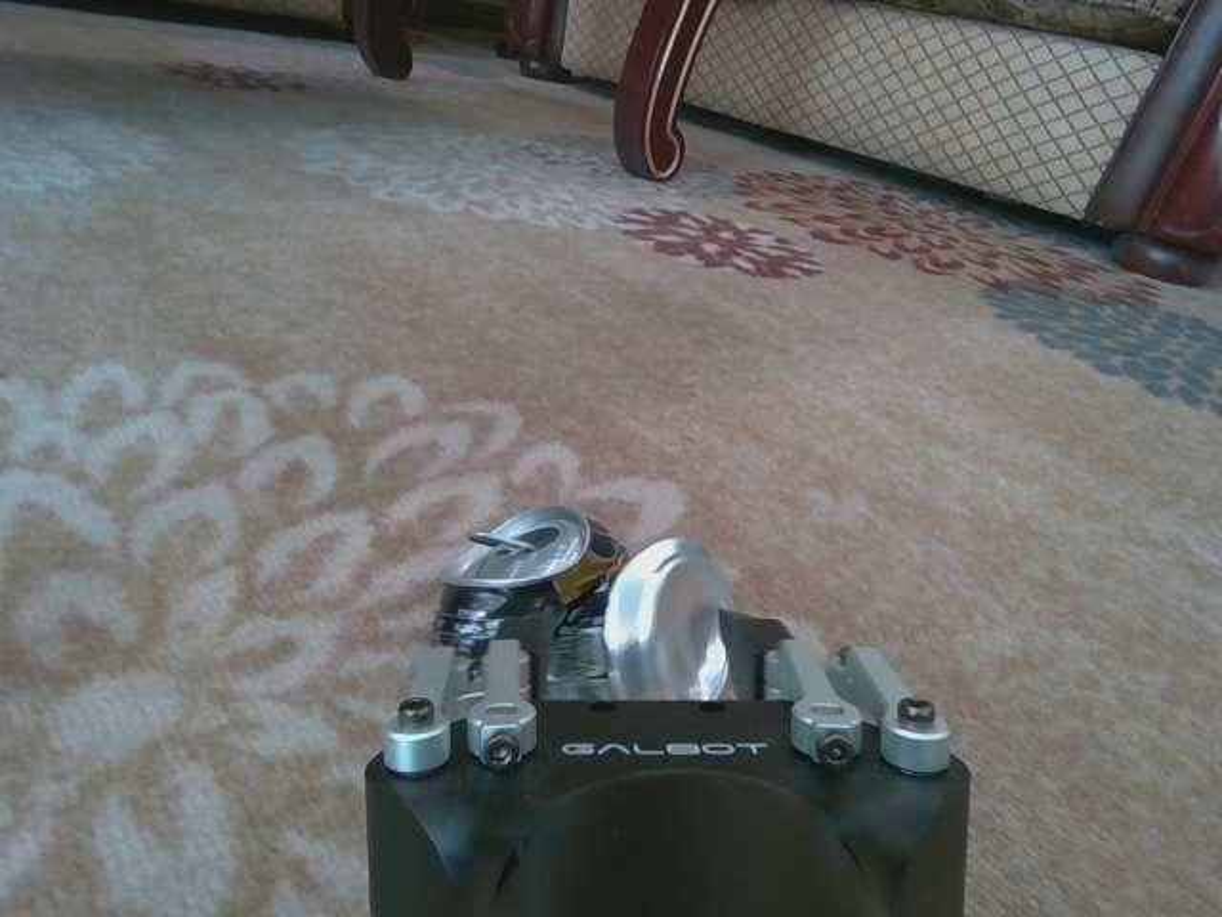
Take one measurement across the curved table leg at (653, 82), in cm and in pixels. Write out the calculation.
Real size ≈ 8.0 cm
Edges: (621, 75), (682, 89)
Size in pixels = √((682 - 621)² + (89 - 75)²) = 63 px
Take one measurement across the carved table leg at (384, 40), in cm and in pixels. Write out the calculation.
Real size ≈ 8.7 cm
Edges: (356, 40), (405, 40)
Size in pixels = 405 - 356 = 49 px
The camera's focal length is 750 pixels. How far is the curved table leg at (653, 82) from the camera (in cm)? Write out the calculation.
Distance = focal length · real size / size in pixels = 750 · 8.0 / 63 = 95.2 cm
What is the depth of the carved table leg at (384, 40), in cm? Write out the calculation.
Distance = focal length · real size / size in pixels = 750 · 8.7 / 49 = 133.2 cm
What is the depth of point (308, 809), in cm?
19.4
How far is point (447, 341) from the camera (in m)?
0.45
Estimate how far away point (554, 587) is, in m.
0.22
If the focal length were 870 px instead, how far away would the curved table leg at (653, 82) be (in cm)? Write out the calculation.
Distance = focal length · real size / size in pixels = 870 · 8.0 / 63 = 110.5 cm
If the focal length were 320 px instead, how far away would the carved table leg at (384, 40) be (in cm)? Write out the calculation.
Distance = focal length · real size / size in pixels = 320 · 8.7 / 49 = 56.8 cm
